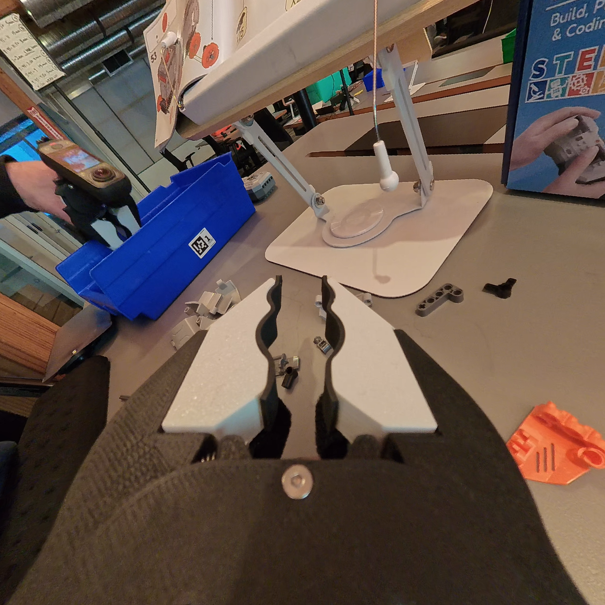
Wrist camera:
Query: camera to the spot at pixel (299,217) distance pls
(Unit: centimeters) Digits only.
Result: 38.0
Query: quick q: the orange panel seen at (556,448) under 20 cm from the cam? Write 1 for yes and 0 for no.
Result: 1
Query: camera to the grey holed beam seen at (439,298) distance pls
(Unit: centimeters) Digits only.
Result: 18.7
